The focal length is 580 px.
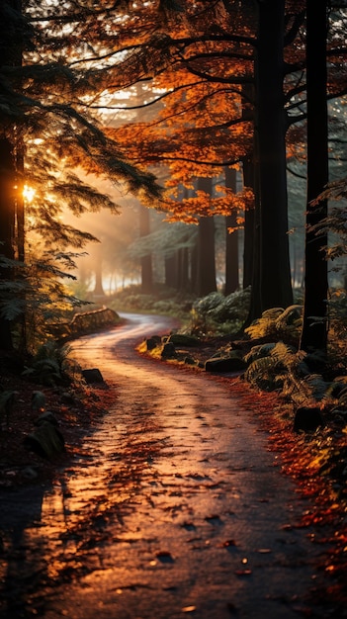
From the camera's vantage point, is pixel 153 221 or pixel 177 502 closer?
pixel 177 502

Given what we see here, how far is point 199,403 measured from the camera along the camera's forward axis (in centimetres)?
1052

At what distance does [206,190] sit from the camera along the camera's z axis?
105ft

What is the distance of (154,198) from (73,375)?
412 centimetres

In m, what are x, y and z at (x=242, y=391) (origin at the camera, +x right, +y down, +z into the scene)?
(1.40, 1.65, 11.77)

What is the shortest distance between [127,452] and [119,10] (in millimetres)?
9838

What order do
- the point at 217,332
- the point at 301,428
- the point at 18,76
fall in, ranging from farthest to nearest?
1. the point at 217,332
2. the point at 18,76
3. the point at 301,428

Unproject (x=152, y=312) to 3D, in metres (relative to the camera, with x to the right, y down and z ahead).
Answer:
(-1.52, 0.25, 42.75)

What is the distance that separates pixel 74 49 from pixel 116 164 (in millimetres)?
4910

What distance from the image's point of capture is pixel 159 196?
12.3 meters

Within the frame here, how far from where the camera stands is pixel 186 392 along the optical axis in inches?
467

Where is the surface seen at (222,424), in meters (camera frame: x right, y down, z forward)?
(0.75, 1.75, 8.86)

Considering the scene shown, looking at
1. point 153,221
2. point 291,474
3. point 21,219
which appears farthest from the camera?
point 153,221

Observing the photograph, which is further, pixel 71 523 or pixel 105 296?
pixel 105 296

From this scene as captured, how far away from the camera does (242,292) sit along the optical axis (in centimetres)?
2142

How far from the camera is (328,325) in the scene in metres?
11.2

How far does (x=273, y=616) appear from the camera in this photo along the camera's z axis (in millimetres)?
3637

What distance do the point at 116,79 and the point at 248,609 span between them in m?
12.7

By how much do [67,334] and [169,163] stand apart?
8950 millimetres

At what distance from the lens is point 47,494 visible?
18.8ft

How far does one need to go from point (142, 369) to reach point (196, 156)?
21.0 feet

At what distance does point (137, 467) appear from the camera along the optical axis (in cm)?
668

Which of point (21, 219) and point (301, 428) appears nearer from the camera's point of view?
point (301, 428)
